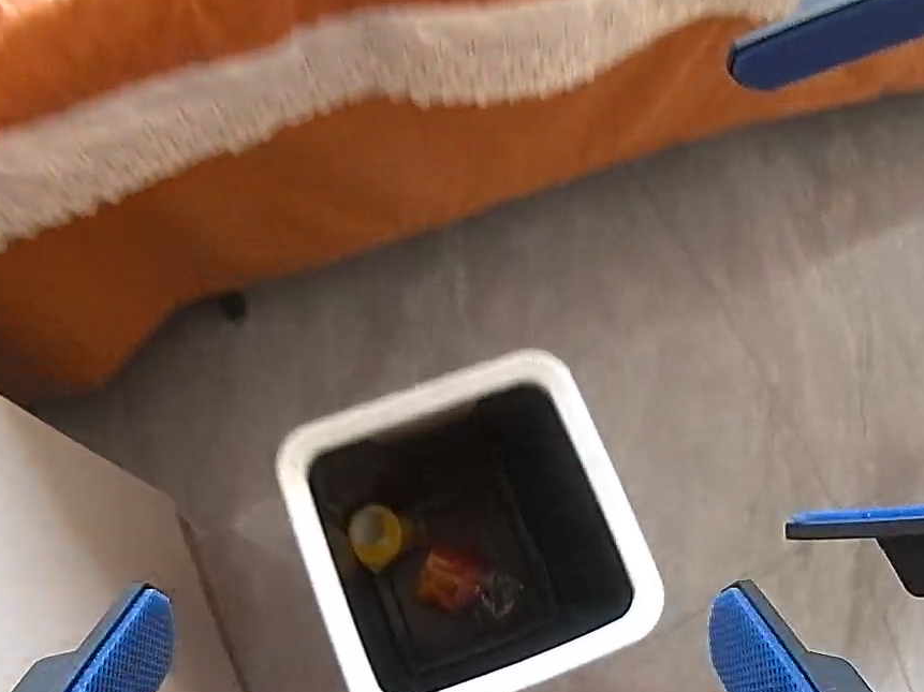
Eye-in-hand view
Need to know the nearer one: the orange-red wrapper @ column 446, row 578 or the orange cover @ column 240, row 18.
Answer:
the orange cover
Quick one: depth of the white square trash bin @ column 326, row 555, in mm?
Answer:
~420 millimeters
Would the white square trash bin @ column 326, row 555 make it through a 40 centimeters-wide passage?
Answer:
yes
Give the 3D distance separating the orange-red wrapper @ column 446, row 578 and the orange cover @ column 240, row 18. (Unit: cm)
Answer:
~53.2 centimeters
